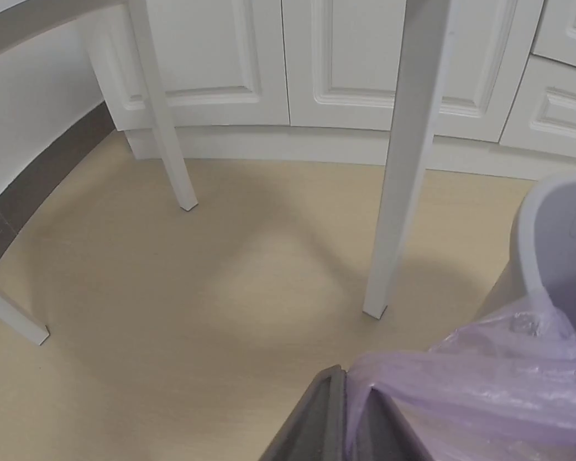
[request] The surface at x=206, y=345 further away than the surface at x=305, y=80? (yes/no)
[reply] No
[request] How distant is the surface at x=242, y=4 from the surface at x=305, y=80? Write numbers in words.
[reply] Six inches
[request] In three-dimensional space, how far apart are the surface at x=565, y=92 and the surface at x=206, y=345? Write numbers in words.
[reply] Twenty-eight inches
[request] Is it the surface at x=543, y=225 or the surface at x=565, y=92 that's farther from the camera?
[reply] The surface at x=565, y=92
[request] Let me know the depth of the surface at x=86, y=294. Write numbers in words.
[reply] Sixteen inches
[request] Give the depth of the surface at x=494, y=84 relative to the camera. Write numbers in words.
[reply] Fourteen inches
